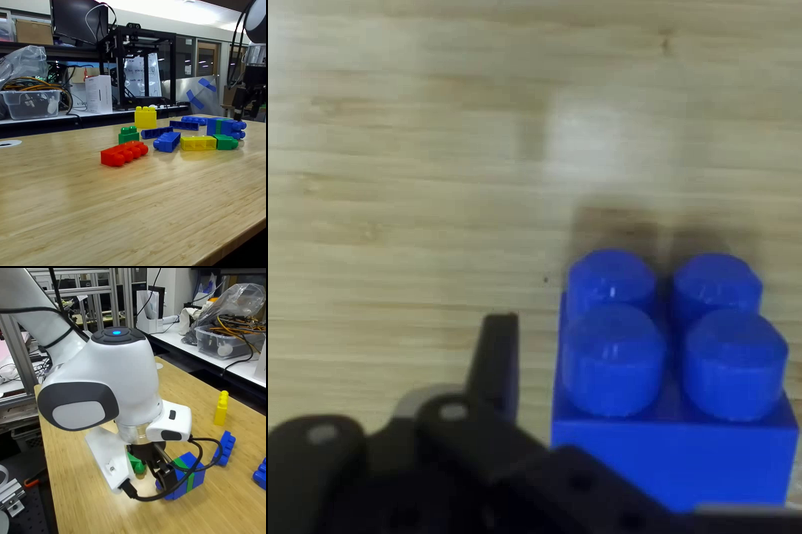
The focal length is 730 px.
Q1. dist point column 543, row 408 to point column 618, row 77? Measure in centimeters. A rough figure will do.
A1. 12 cm

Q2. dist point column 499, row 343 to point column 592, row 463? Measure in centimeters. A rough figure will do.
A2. 5 cm

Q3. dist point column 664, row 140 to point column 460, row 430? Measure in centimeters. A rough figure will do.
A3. 13 cm

